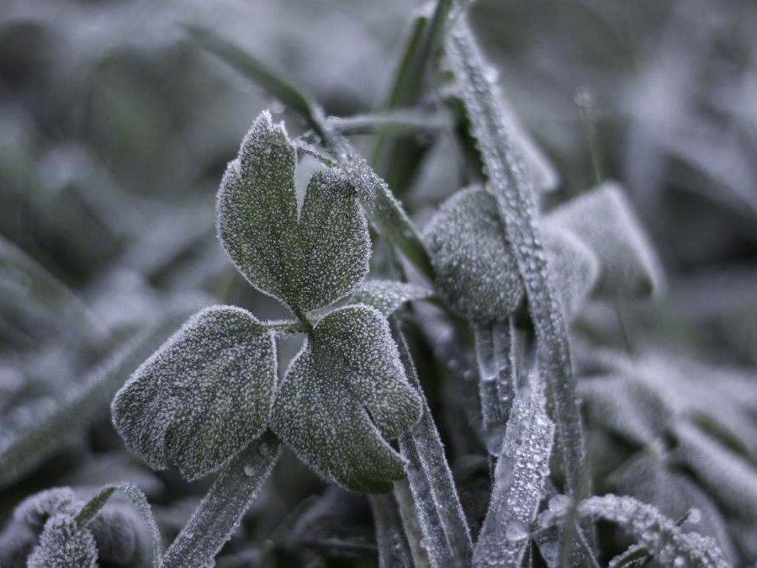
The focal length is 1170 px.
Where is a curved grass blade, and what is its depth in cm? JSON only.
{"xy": [522, 240], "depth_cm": 13.2}
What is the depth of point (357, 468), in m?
0.117
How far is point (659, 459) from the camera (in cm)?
14.4
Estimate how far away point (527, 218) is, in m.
0.133
